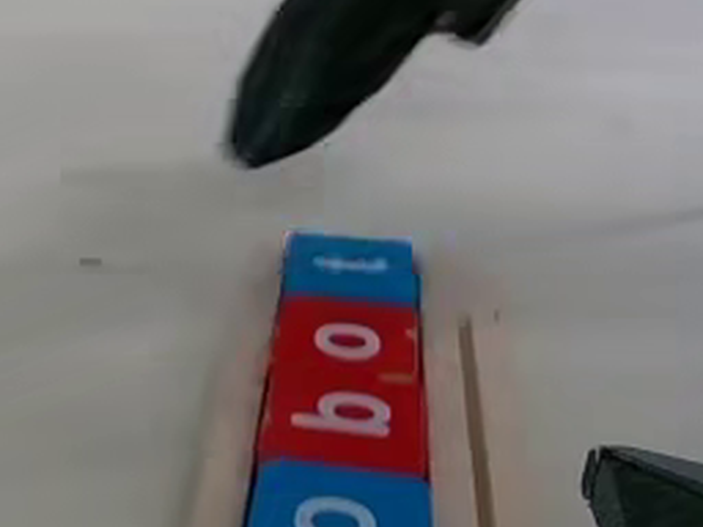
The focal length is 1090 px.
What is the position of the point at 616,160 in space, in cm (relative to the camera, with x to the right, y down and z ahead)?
(8.7, -3.3, 39.3)

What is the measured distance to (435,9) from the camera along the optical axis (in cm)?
29.5

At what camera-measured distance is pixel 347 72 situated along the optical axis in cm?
28.9

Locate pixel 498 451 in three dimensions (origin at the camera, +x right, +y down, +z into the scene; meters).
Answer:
(0.030, 0.040, 0.232)

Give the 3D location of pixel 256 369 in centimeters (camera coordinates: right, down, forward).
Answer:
(-2.2, 2.5, 25.0)

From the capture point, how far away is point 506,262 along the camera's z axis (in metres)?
0.314

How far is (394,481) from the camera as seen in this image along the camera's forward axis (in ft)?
0.666

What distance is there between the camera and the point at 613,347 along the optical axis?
280mm

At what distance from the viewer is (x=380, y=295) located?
0.267 meters

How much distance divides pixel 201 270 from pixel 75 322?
4.2 centimetres

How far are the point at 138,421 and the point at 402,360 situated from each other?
5.9 centimetres

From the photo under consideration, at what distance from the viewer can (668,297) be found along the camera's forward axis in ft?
1.014

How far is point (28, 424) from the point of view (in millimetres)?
222

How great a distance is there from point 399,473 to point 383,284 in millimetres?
76

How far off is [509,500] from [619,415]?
47mm

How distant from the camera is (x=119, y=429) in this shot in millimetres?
223
